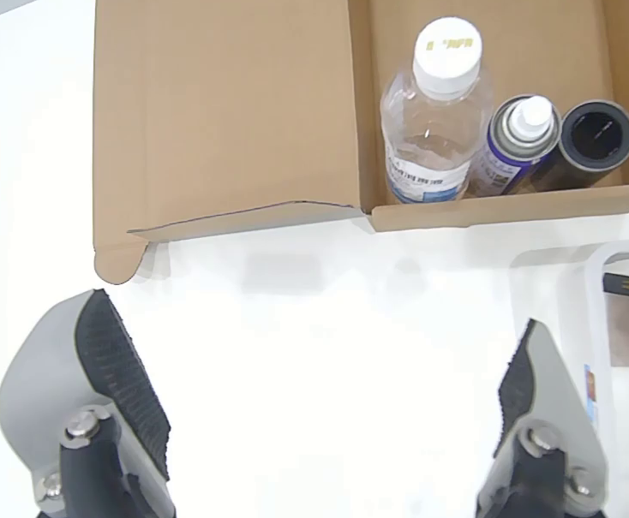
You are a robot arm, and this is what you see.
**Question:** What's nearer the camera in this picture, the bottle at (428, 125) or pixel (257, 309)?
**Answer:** The bottle at (428, 125).

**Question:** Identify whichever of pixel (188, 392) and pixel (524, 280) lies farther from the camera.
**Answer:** Pixel (188, 392).

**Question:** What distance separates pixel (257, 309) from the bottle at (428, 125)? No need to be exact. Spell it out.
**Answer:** Twenty-three centimetres.

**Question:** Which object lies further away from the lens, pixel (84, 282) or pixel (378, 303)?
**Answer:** Pixel (84, 282).

